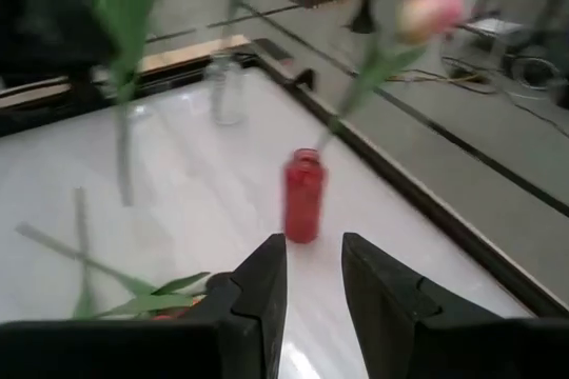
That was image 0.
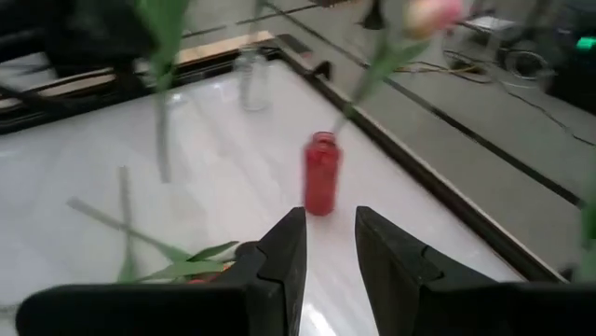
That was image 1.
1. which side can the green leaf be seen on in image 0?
left
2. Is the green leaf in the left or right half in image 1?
left
